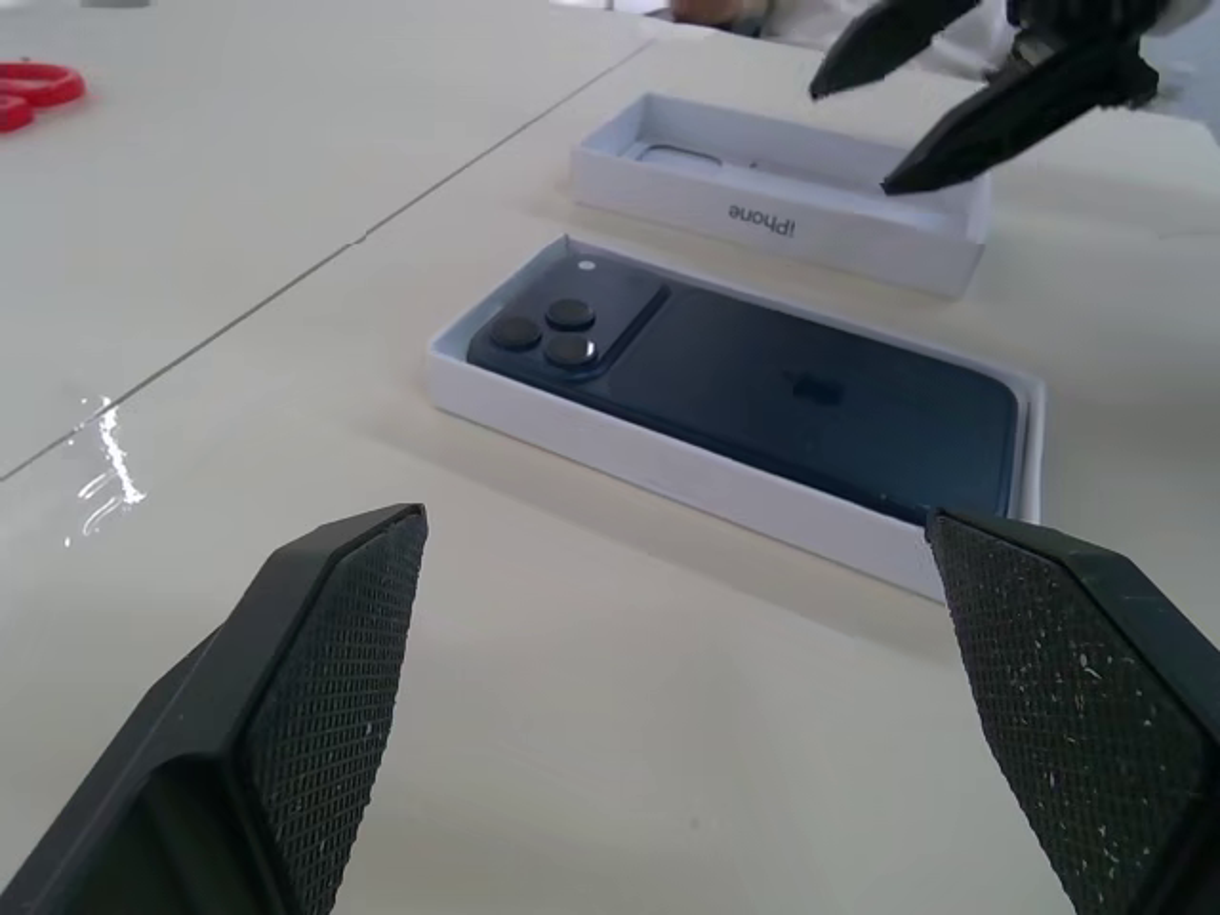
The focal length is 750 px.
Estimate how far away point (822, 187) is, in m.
0.375
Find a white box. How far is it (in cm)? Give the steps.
Location: (668, 176)
Opposite edges: (588, 138), (985, 239)
Span in pixels = sqrt((985 - 588)^2 + (239 - 138)^2) = 410 px
Actual span ≈ 18.3 cm
Distance = focal length * actual span / span in pixels = 750 * 18.3 / 410 = 33.5 cm
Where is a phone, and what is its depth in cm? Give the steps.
Location: (782, 372)
Opposite edges: (508, 302), (1013, 470)
Span in pixels = sqrt((1013 - 508)^2 + (470 - 302)^2) = 532 px
Actual span ≈ 15.4 cm
Distance = focal length * actual span / span in pixels = 750 * 15.4 / 532 = 21.7 cm
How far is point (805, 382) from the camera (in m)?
0.221
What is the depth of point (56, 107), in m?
0.396
